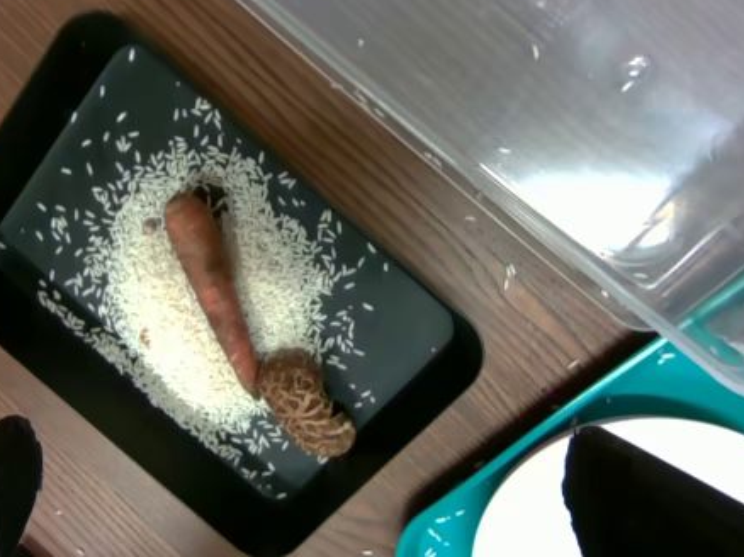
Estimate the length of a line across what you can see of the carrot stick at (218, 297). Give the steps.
Physical size ≈ 12.1 cm
Endpoints: (179, 194), (256, 394)
Size in the image = √((256 − 179)² + (394 − 194)²) = 214 px
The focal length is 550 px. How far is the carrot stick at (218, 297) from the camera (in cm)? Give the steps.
Depth = focal length × physical size / size in the image = 550 × 12.1 / 214 = 31.1 cm
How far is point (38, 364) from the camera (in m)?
0.318
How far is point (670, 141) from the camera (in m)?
0.273
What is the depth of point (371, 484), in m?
0.338
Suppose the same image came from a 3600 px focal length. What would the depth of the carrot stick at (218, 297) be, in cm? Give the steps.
Depth = focal length × physical size / size in the image = 3600 × 12.1 / 214 = 203.6 cm
